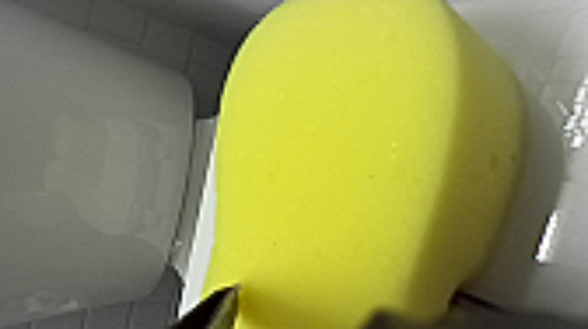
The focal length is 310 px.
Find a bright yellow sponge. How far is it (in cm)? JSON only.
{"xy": [369, 134], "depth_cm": 9.0}
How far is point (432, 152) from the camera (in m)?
0.08
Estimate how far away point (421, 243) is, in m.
0.08
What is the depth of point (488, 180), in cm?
9.3
